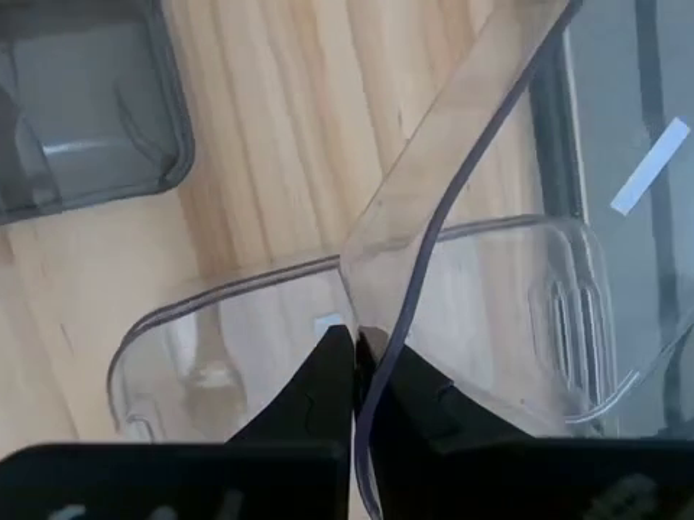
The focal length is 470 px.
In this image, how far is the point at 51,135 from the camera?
28.3 cm

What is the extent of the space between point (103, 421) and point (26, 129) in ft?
0.665

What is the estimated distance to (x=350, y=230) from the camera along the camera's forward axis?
351 mm

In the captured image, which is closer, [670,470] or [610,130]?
[670,470]

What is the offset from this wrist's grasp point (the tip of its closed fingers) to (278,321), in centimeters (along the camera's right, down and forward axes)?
(-5.4, 2.6, 23.2)

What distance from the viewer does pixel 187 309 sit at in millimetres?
321

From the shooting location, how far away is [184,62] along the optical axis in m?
0.300

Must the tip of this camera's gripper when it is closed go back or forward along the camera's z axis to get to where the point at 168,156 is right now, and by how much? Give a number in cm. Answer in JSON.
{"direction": "forward", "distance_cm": 19.5}

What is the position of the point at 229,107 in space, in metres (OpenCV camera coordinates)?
(-0.080, -0.103, 0.313)

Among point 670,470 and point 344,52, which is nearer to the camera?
point 670,470

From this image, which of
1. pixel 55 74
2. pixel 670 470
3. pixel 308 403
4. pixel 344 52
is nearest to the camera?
pixel 670 470

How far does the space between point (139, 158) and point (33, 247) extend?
0.090 meters

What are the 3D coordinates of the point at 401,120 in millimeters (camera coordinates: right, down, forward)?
(39, -103, 351)

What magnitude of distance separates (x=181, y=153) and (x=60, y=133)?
0.075m

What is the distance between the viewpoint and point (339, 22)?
0.327 metres

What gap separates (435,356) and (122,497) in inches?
12.75

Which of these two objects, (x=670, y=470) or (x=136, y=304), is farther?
(x=136, y=304)

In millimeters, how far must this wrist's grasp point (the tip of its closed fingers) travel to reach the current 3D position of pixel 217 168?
240

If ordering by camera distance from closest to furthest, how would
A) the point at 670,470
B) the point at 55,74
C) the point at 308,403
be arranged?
the point at 670,470 < the point at 308,403 < the point at 55,74

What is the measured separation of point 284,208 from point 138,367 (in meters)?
0.152

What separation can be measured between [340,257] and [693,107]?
0.284m

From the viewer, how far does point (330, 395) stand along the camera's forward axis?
0.071 meters

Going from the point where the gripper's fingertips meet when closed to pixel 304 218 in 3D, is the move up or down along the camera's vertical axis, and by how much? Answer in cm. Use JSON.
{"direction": "up", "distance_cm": 4.9}

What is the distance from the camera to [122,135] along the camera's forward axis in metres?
0.295

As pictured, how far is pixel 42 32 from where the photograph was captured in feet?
0.900

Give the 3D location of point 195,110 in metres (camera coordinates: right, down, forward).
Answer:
(-0.101, -0.100, 0.306)

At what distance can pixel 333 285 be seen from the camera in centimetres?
34.7
